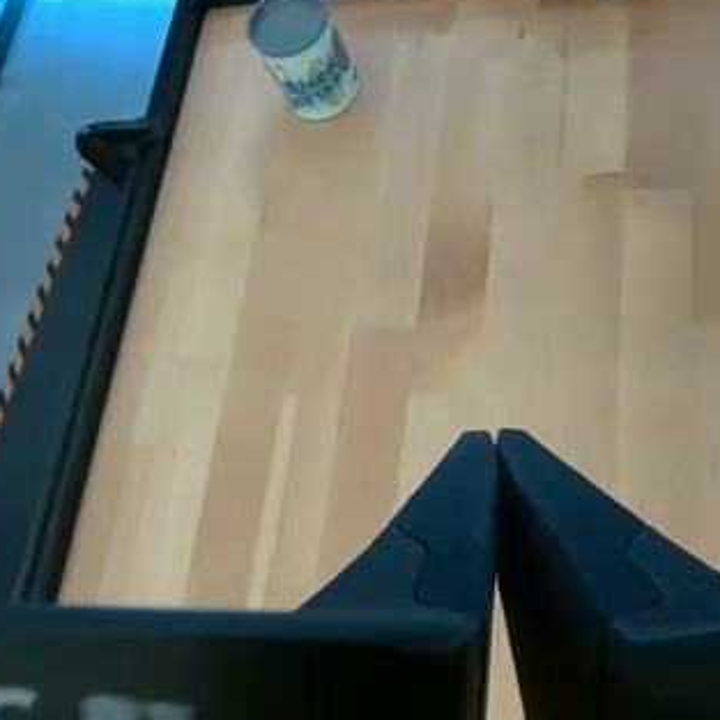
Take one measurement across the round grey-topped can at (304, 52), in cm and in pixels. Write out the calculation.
Physical span ~ 5.9 cm
Edges: (269, 70), (339, 35)
Span in the image = sqrt((339 - 269)**2 + (70 - 35)**2) = 78 px
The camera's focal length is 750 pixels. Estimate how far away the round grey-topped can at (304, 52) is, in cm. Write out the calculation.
Depth = focal length * physical span / span in the image = 750 * 5.9 / 78 = 56.7 cm
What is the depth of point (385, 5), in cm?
65.3
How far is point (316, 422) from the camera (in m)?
0.528
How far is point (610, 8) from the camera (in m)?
0.594
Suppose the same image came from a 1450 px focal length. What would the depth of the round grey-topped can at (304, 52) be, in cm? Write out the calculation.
Depth = focal length * physical span / span in the image = 1450 * 5.9 / 78 = 109.7 cm
